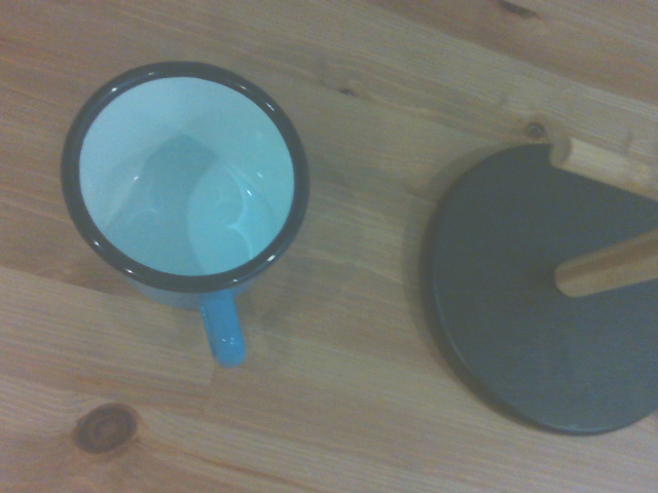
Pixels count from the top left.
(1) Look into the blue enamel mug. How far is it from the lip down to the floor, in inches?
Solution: approximately 3 inches
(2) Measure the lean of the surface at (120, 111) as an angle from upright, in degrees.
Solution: approximately 4 deg
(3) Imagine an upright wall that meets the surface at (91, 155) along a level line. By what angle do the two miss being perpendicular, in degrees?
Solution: approximately 88 deg
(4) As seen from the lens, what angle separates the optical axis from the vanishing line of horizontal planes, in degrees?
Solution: approximately 71 deg
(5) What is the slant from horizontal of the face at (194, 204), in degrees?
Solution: approximately 8 deg
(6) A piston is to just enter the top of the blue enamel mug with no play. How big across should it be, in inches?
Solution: approximately 3 inches
